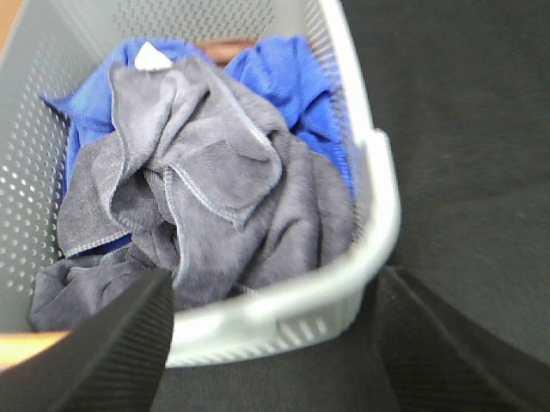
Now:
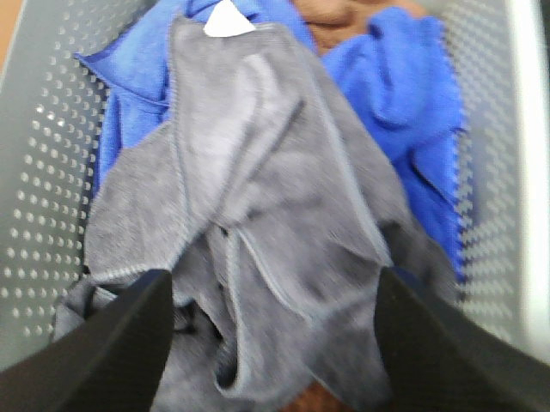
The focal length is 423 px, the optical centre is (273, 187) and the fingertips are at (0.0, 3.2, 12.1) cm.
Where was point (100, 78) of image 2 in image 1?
[62, 113]
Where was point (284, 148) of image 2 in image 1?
[199, 117]
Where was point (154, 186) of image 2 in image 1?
[104, 156]
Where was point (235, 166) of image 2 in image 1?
[162, 130]
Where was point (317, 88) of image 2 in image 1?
[217, 78]
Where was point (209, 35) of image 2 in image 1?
[138, 69]
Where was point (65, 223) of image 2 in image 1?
[39, 228]
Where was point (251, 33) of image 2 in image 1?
[169, 64]
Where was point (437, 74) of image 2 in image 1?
[307, 64]
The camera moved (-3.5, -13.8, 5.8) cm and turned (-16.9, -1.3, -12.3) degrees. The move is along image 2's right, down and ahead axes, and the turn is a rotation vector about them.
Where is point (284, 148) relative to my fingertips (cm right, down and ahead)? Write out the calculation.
In image 1: (199, 117)
Lens distortion: small
Without the rotation = (199, 117) rotated by (16.9, 1.3, 12.3) degrees = (234, -36)
Shift in y = -36 − 148 = -184 px
Pixels from centre = -36 − 187 = -223 px
Depth = (focal length × move down − pixels from centre × move ahead) ÷ shift = (423 × (-13.8) − (-223) × 5.8) ÷ (-184) = (-5837.4 − (-1293.4)) ÷ (-184) = -4544 ÷ (-184) = 24.7 cm
Right of the camera = (x − centre x) × depth ÷ focal length = (284 − 273) × 24.7 ÷ 423 = 0.6 cm
Down from the camera = (y − centre y) × depth ÷ focal length = (148 − 187) × 24.7 ÷ 423 = -2.3 cm
From the fingertips = (right, down, depth) − fingertips = (0.6, -2.3, 24.7) − (0.0, 3.2, 12.1) = (0.6, -5.5, 12.6) cm
If I closed now, would that point be between the fingertips? no
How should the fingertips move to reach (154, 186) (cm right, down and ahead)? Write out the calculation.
In image 1: (104, 156)
Lens distortion: small
Without the rotation = (104, 156) rotated by (16.9, 1.3, 12.3) degrees = (127, -13)
Shift in y = -13 − 186 = -199 px
Pixels from centre = -13 − 187 = -200 px
Depth = (focal length × move down − pixels from centre × move ahead) ÷ shift = (423 × (-13.8) − (-200) × 5.8) ÷ (-199) = (-5837.4 − (-1160)) ÷ (-199) = -4677.4 ÷ (-199) = 23.5 cm
Right of the camera = (x − centre x) × depth ÷ focal length = (154 − 273) × 23.5 ÷ 423 = -6.6 cm
Down from the camera = (y − centre y) × depth ÷ focal length = (186 − 187) × 23.5 ÷ 423 = -0.1 cm
From the fingertips = (right, down, depth) − fingertips = (-6.6, -0.1, 23.5) − (0.0, 3.2, 12.1) = (-6.6, -3.3, 11.4) cm
If I closed now, would that point be between the fingertips? no
